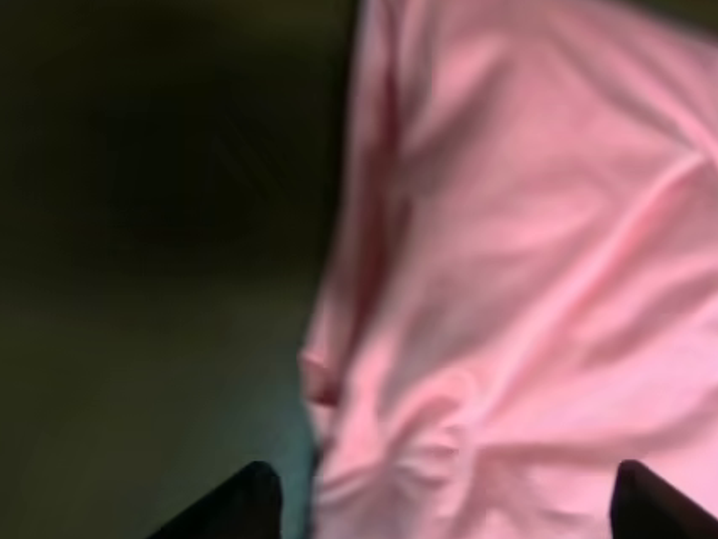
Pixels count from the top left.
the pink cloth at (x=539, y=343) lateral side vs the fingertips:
right
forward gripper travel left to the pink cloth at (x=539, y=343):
0.089m
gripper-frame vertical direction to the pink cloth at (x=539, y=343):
down
